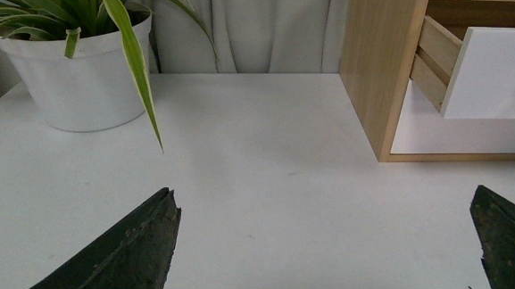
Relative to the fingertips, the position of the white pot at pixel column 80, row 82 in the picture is higher.
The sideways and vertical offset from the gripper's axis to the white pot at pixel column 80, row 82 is 255 mm to the left and 94 mm down.
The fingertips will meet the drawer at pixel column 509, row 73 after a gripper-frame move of 171 mm to the right, 35 mm down and 191 mm forward.
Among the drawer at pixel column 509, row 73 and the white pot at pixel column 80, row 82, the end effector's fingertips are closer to the drawer.
